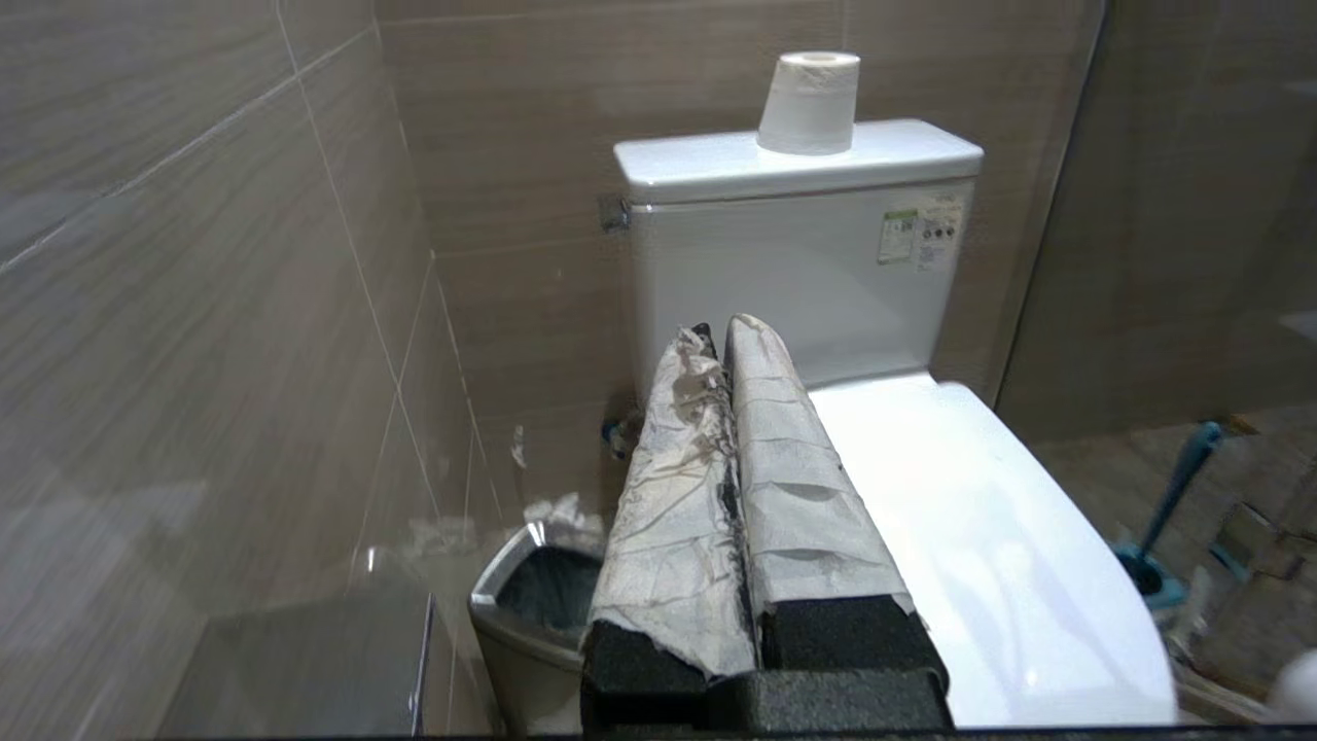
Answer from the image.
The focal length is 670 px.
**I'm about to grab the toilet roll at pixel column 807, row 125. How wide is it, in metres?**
0.102 m

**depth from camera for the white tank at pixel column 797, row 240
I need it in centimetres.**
80.0 cm

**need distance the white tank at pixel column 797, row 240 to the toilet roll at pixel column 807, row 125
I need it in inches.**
5.2 in

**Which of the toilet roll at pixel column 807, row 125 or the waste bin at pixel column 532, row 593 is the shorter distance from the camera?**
the toilet roll

